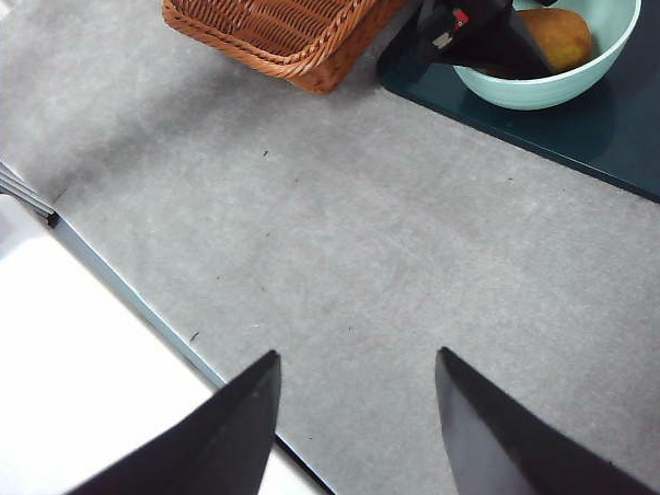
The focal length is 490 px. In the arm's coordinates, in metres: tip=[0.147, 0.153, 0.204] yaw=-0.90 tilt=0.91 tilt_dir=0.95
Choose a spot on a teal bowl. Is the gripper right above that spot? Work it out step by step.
Teal bowl: pixel (611, 8)
Going straight down, the gripper lands at: (465, 449)
Gap right in the image ~ 0.125 m
Gap up in the image ~ 0.254 m
Image right, in the arm's axes = (cos(yaw), sin(yaw)) = (cos(-0.90), sin(-0.90)) = (0.622, -0.783)
Image up, in the arm's axes = (-sin(yaw), cos(yaw)) = (0.783, 0.622)
Move = gap right * image right + gap up * image up = 0.125 * (0.622, -0.783) + 0.254 * (0.783, 0.622) = (0.277, 0.060) m
New position = tip + move = (0.147, 0.153) + (0.277, 0.060) = (0.424, 0.213) m
Length of the move = sqrt(0.277**2 + 0.060**2) = 0.283 m
Lined up (within 0.02 m)? 0.283 >= 0.02, so no
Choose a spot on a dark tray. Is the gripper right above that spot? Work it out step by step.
Dark tray: pixel (627, 133)
Going straight down, the gripper lands at: (465, 449)
Gap right in the image ~ 0.124 m
Gap up in the image ~ 0.185 m
Image right, in the arm's axes = (cos(yaw), sin(yaw)) = (cos(-0.90), sin(-0.90)) = (0.622, -0.783)
Image up, in the arm's axes = (-sin(yaw), cos(yaw)) = (0.783, 0.622)
Move = gap right * image right + gap up * image up = 0.124 * (0.622, -0.783) + 0.185 * (0.783, 0.622) = (0.222, 0.018) m
New position = tip + move = (0.147, 0.153) + (0.222, 0.018) = (0.369, 0.171) m
Length of the move = sqrt(0.222**2 + 0.018**2) = 0.223 m
Lined up (within 0.02 m)? 0.223 >= 0.02, so no
